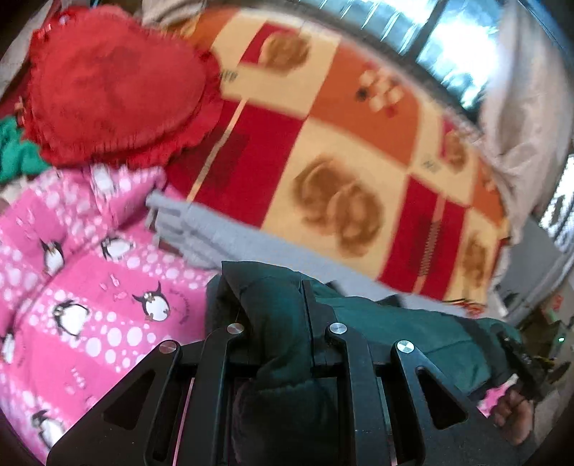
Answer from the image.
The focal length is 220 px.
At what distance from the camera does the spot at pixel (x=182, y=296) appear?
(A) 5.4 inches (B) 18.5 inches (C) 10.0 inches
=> C
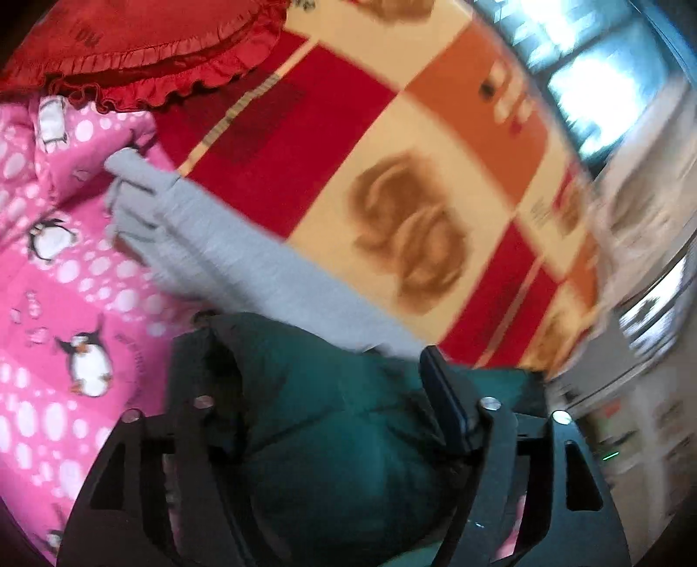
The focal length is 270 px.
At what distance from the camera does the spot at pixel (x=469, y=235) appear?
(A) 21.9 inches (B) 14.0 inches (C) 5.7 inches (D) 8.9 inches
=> B
